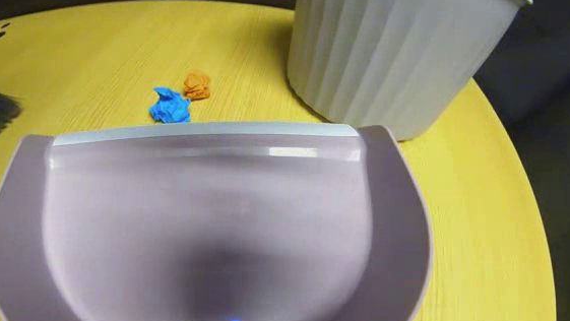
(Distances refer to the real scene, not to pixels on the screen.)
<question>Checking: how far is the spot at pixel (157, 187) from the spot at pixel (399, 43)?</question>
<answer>roughly 22.1 centimetres</answer>
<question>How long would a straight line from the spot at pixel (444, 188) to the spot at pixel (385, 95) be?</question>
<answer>About 12.9 centimetres, straight-line.</answer>
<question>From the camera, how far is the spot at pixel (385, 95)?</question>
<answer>It's roughly 29.0 centimetres from the lens.</answer>
